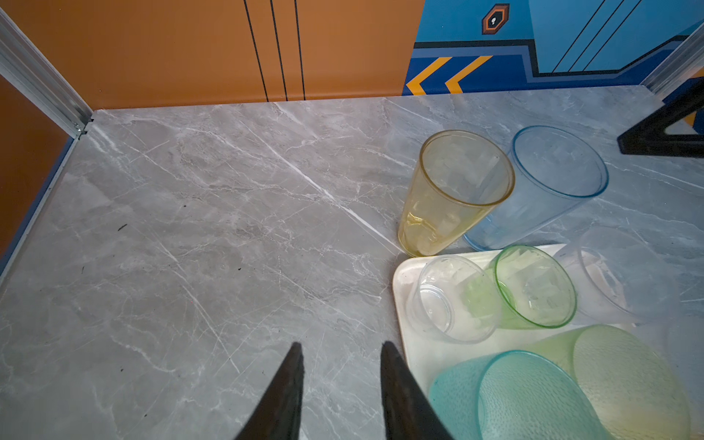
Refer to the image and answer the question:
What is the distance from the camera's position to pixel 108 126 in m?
0.42

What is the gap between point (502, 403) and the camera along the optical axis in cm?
15.9

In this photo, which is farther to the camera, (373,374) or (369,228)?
(369,228)

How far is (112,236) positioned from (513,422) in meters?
0.45

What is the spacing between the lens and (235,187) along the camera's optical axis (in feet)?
1.21

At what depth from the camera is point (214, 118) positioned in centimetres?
43.6

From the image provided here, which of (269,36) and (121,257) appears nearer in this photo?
(121,257)

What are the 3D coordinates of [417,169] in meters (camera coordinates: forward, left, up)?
(0.225, -0.068, 0.040)

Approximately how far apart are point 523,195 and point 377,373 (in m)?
0.22

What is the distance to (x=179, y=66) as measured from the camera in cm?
42.2

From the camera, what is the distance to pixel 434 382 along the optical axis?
0.790ft

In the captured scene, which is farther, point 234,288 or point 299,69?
point 299,69

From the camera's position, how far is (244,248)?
32.2 centimetres

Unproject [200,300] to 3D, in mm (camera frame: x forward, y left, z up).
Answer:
(289, 168, -93)

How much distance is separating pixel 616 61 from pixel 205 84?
0.84 meters

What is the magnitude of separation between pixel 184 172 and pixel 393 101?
383 millimetres

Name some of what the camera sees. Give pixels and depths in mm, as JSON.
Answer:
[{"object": "cream tray", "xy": [403, 281], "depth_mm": 305}]

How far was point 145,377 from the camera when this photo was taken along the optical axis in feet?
0.82
